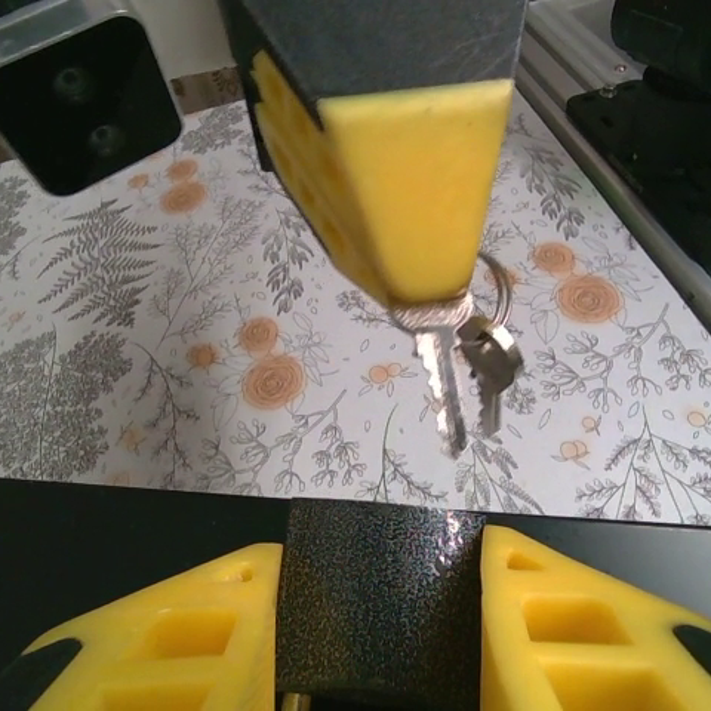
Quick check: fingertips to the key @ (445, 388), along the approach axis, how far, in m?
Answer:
0.019 m
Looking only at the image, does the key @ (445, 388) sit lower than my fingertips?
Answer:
no
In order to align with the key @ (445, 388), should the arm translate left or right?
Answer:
right
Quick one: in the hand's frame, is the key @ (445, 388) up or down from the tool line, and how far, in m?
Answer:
0.022 m up
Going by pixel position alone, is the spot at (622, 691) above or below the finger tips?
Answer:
below
